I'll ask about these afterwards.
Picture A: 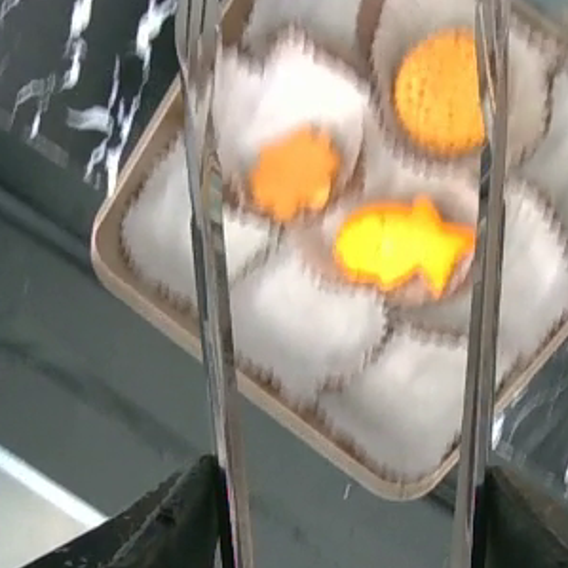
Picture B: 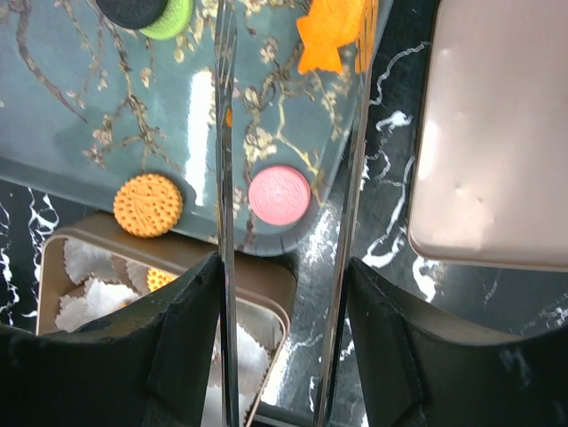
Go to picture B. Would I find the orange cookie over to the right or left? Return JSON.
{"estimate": "left"}
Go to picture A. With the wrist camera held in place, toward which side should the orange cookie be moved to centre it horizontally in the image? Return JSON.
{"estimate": "left"}
